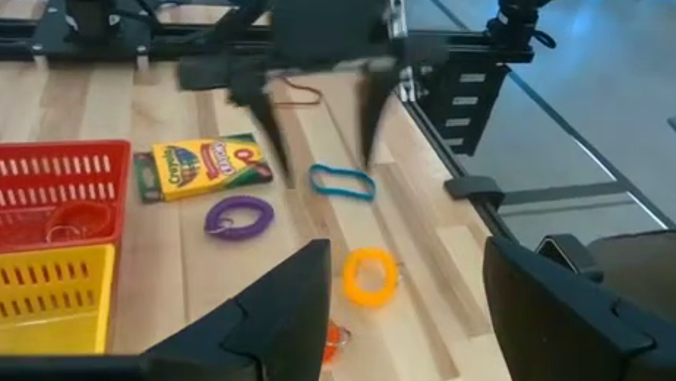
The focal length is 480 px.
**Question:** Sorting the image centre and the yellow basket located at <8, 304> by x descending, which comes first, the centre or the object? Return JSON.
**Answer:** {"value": "the centre"}

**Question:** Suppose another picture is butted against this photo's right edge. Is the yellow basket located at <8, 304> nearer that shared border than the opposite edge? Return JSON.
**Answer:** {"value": "no"}

